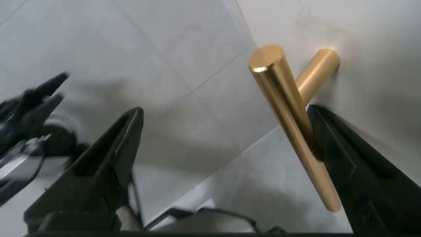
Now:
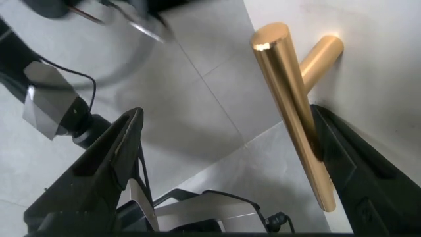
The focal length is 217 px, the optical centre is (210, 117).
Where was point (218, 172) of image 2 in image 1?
[216, 183]
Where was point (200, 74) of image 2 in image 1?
[191, 88]
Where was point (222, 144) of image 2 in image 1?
[218, 154]
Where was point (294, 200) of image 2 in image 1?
[295, 207]
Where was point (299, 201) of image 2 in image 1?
[300, 208]
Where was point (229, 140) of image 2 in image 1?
[226, 150]
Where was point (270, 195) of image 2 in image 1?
[270, 203]
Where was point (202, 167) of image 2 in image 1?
[201, 179]
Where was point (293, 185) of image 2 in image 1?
[292, 192]
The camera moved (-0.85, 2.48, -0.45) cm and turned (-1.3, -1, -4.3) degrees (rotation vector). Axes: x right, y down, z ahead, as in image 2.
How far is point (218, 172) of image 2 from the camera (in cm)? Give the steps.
Same point in image 1: (216, 183)
Lens distortion: small
Without the rotation = (216, 183) rotated by (1.3, 1, 4.3) degrees = (215, 178)
Disparity in y = 178 - 172 = 6 px, too small to triangulate
Depth by eye ≈ 89.3 cm
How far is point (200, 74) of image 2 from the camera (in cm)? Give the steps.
Same point in image 1: (191, 88)
Lens distortion: small
Without the rotation = (191, 88) rotated by (1.3, 1, 4.3) degrees = (197, 82)
Disparity in y = 82 - 74 = 8 px, too small to triangulate
Depth by eye ≈ 64.9 cm
